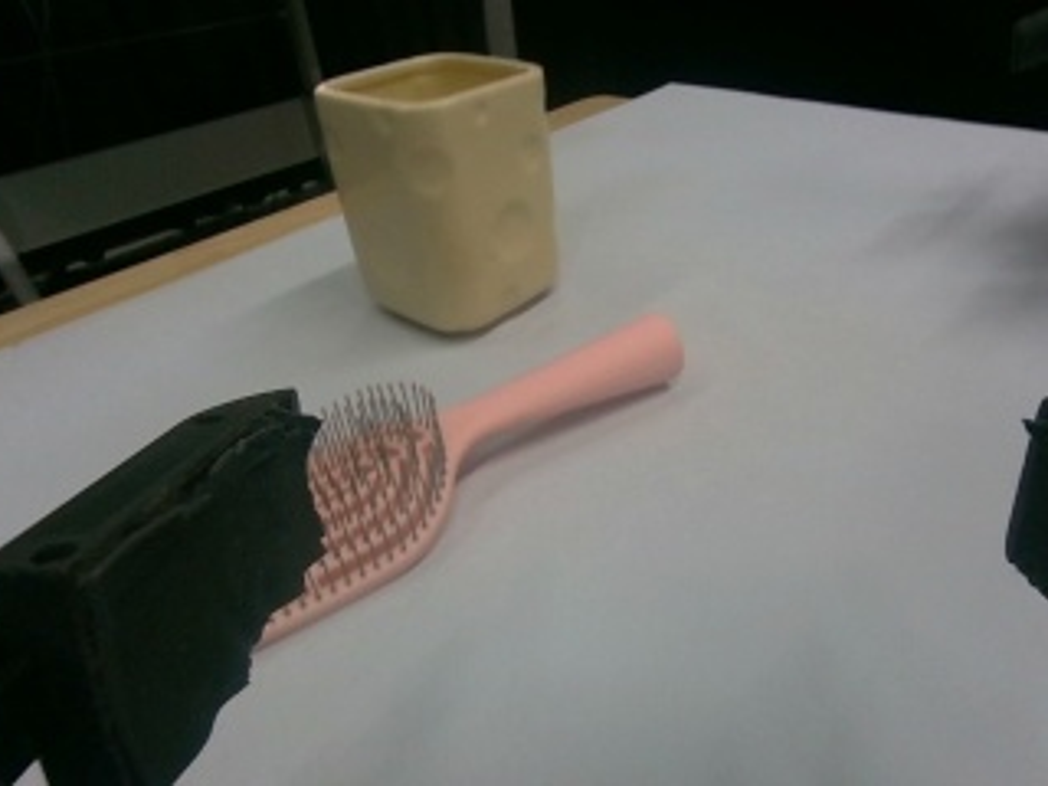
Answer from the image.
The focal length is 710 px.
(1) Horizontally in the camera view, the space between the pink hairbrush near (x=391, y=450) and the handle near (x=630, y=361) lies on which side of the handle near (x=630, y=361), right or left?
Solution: Left.
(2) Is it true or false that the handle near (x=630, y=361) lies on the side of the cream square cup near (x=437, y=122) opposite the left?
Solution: True.
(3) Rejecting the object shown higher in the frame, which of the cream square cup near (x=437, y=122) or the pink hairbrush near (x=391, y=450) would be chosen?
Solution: The pink hairbrush.
